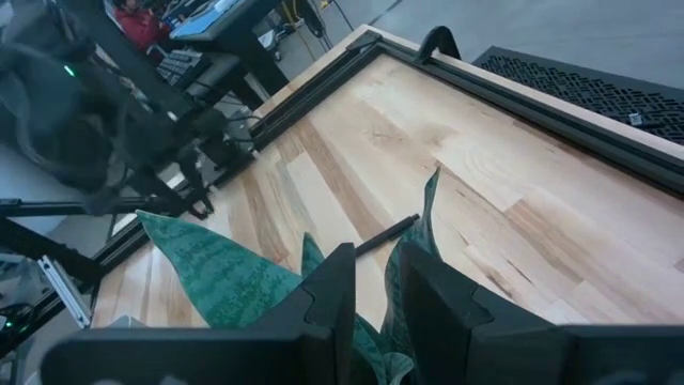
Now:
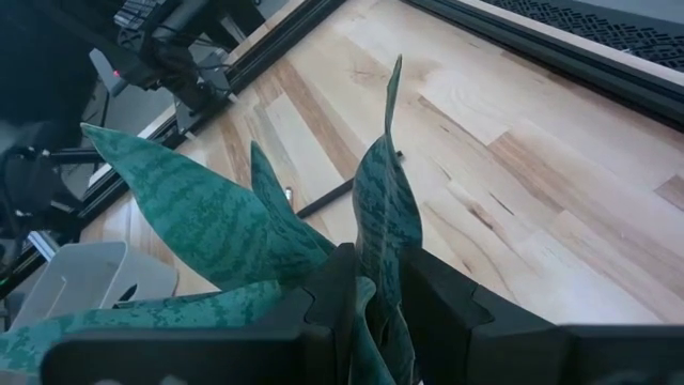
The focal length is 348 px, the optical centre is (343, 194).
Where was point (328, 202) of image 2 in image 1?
hidden
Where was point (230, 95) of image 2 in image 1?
[253, 152]
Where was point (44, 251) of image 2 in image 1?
[64, 298]
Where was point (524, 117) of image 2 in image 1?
[538, 185]
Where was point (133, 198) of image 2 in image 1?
[154, 247]
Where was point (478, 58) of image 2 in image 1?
[491, 126]
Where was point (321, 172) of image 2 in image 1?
[338, 230]
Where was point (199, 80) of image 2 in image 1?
[225, 137]
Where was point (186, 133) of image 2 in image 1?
[210, 186]
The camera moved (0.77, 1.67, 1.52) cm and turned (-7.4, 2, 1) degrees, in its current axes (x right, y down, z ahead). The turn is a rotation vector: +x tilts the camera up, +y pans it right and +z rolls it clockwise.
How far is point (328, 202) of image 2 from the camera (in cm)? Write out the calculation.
In image 1: hidden, so can't triangulate
Estimated depth ~ 39.4 cm
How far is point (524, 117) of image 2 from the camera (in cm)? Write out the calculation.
In image 1: (538, 185)
Lens distortion: small
Without the rotation = (538, 185) rotated by (7.4, -2, -1) degrees = (524, 137)
Parallax in y = 137 - 117 = 20 px
Pixels from centre = 137 - 194 = -57 px
Depth = (focal length * move down - pixels from centre * move ahead) / parallax = (348 * 1.67 - (-57) * 1.52) / 20 = (581.16 - (-86.64)) / 20 = 667.8 / 20 = 33.4 cm
